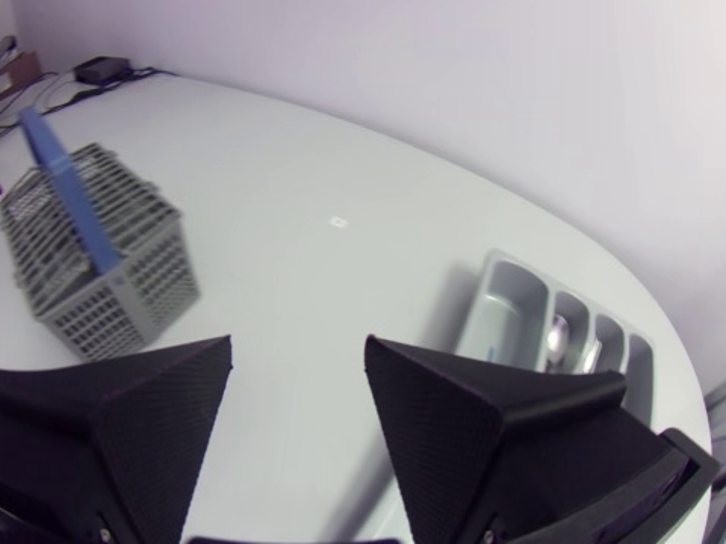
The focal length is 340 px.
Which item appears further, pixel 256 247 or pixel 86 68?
pixel 86 68

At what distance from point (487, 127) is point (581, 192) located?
0.205 m

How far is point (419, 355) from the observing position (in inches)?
3.53

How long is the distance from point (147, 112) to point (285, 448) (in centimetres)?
71.8

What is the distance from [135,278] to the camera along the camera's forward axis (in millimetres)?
224

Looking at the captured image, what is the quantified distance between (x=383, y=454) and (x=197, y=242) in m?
0.314

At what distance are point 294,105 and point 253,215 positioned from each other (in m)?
0.359

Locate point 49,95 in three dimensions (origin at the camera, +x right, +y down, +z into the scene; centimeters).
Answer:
(-99.7, -58.2, 65.3)

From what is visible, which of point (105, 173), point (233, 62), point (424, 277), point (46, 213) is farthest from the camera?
point (233, 62)

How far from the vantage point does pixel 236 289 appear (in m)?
0.350

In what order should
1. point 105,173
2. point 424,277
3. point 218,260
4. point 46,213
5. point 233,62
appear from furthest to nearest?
point 233,62
point 424,277
point 218,260
point 105,173
point 46,213

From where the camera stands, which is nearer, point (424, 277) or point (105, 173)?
point (105, 173)

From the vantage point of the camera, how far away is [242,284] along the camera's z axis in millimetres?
355

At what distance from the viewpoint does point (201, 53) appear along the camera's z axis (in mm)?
658

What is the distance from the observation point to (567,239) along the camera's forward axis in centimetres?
51.1

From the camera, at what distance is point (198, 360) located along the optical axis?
0.276 ft

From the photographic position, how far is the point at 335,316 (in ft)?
1.153

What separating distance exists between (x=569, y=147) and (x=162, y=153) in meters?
0.692

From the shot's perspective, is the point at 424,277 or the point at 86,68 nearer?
the point at 424,277

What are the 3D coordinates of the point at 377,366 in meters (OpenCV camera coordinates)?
(0.005, 0.031, 0.111)

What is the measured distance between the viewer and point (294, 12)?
0.513 metres

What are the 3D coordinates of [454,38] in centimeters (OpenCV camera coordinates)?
(16.4, -36.6, 44.6)

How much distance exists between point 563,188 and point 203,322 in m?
0.595
